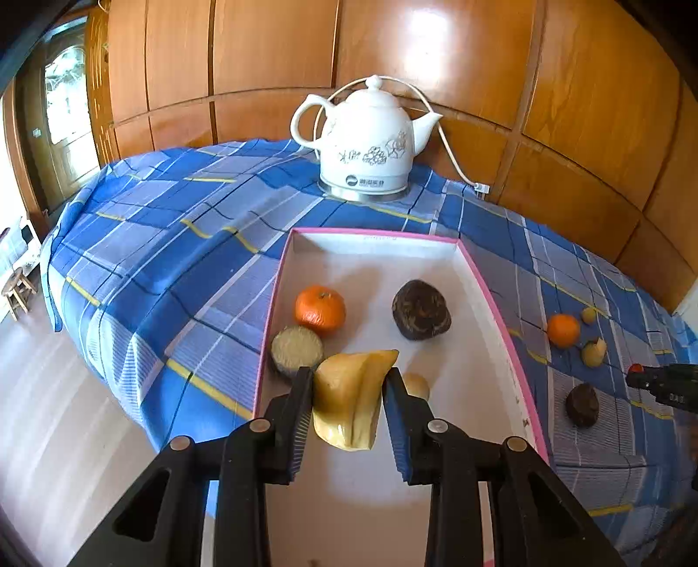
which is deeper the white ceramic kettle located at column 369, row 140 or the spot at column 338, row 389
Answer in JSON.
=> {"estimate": "white ceramic kettle located at column 369, row 140"}
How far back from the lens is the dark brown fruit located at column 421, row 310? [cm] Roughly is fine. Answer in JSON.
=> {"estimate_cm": 21}
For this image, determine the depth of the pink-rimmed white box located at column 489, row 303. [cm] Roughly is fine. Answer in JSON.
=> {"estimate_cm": 22}
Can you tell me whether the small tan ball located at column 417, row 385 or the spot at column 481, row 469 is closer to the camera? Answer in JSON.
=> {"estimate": "spot at column 481, row 469"}
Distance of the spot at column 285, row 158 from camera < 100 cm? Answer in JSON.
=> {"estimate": true}
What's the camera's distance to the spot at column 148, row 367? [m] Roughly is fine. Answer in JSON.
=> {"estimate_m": 0.17}
